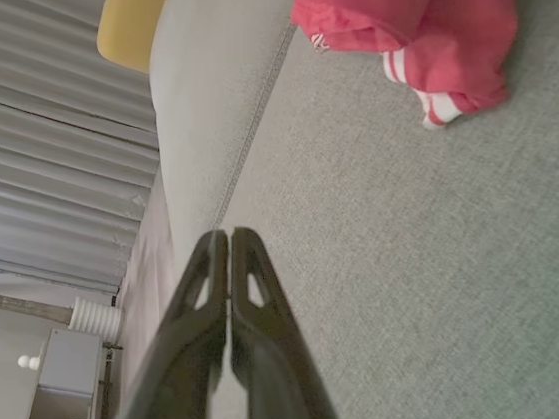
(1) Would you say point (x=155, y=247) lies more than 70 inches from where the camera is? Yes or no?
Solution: yes
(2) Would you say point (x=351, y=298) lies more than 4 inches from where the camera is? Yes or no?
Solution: yes
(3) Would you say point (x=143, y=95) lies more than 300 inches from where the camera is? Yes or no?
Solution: no
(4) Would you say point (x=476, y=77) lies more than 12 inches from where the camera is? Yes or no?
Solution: no
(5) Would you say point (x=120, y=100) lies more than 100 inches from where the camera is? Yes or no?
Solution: yes
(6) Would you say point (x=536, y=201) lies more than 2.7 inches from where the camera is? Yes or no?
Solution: yes
